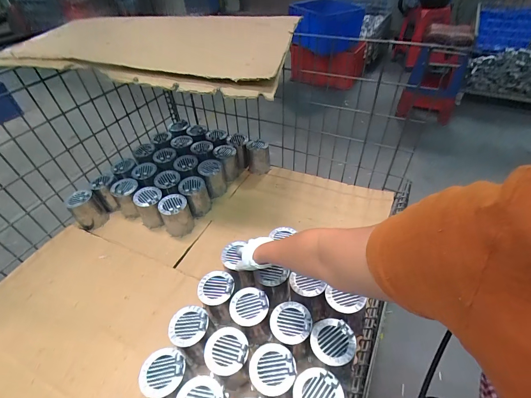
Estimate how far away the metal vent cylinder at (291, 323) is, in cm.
58.9
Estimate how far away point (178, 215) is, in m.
0.876
